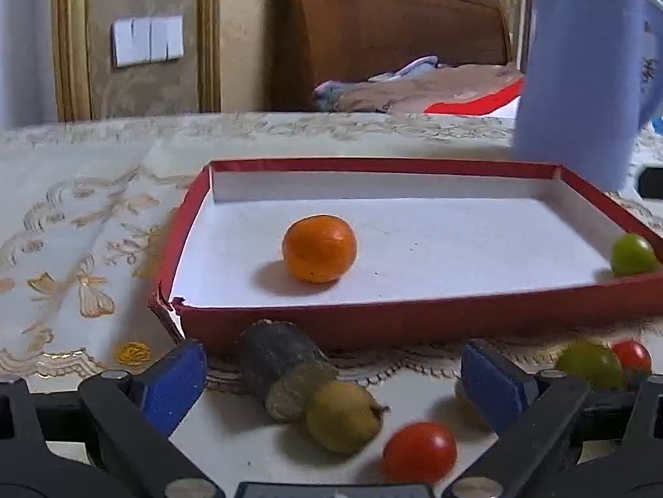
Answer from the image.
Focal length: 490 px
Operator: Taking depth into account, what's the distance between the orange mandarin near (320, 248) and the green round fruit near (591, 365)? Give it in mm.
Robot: Around 158 millimeters.
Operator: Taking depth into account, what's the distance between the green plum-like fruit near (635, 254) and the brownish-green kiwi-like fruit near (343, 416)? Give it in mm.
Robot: Around 236 millimeters.
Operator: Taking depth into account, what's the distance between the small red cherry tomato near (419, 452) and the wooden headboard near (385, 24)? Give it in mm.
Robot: Around 1581 millimeters.
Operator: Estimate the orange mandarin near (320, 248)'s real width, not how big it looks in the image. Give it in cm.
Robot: Somewhere near 4.4 centimeters.
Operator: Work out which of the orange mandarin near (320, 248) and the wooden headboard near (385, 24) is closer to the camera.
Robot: That would be the orange mandarin.
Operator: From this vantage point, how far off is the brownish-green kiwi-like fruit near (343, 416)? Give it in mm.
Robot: The depth is 175 millimeters.
